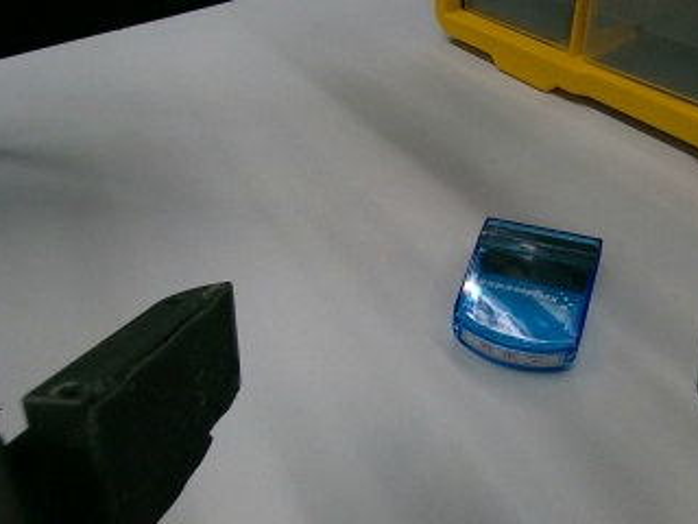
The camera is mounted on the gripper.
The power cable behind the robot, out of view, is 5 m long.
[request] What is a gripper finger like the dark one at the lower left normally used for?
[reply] It is normally used for grasping and holding objects.
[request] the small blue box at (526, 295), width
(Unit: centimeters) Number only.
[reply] 4.7
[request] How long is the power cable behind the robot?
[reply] The power cable behind the robot is 5 m long.
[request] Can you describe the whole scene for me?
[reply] A shiny, translucent blue object lies on a pale, smooth surface. Part of a yellow-framed item with clear panels shows at the top right, and a dark gripper finger reaches in from the lower left. The top left corner is black.
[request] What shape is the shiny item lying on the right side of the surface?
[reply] It is roughly rectangular, with a curved edge at the end nearest the camera.
